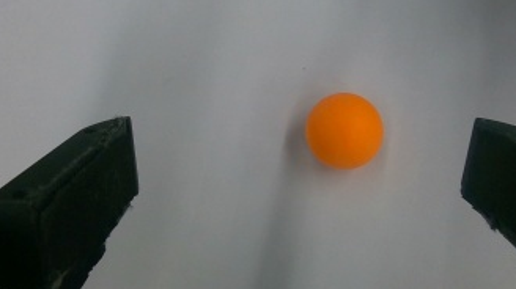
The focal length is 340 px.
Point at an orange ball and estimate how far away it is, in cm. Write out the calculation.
Location: (343, 123)
Edge pixels: (305, 131), (383, 131)
Apparent size = 383 - 305 = 78 px
Real size ≈ 3.7 cm
Depth = focal length × real size / apparent size = 340 × 3.7 / 78 = 16.1 cm
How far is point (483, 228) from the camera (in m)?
0.179
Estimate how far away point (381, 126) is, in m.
0.168
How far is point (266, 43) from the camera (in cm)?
21.8
